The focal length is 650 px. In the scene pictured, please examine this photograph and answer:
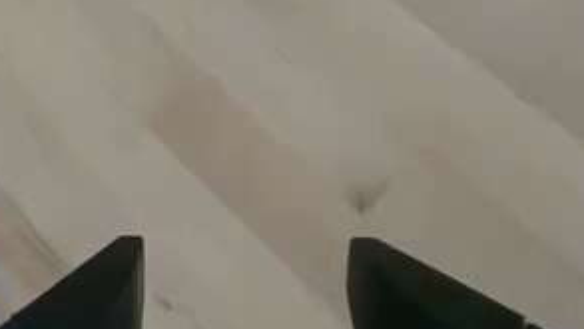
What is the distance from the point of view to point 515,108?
33.1 centimetres

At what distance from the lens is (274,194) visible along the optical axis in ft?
1.155

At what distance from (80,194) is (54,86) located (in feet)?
0.235

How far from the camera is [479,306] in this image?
3.25 inches

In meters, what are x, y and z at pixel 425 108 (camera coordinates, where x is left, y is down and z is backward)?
(-0.065, -0.029, -0.340)

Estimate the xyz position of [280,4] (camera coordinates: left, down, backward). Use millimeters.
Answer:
(8, -90, -364)

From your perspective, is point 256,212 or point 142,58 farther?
point 142,58

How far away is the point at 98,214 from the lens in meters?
0.374

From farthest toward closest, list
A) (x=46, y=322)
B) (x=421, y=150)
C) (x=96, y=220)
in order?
(x=96, y=220) → (x=421, y=150) → (x=46, y=322)

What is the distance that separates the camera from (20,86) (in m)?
0.396

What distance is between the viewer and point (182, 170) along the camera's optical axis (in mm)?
365

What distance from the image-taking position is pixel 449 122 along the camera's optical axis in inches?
13.27

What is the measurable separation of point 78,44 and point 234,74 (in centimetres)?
10.6

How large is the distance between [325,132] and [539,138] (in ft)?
0.333

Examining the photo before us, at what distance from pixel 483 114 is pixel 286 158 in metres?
0.101

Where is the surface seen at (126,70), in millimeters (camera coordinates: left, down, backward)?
(101, -57, -380)

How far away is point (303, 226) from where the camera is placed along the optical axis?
34.7 cm

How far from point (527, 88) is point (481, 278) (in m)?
0.094

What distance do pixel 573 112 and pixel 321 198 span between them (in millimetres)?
125

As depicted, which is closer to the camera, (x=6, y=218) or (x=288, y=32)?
(x=288, y=32)

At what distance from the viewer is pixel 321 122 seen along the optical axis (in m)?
0.351

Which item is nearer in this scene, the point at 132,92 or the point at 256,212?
the point at 256,212

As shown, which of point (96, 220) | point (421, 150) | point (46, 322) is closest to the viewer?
point (46, 322)
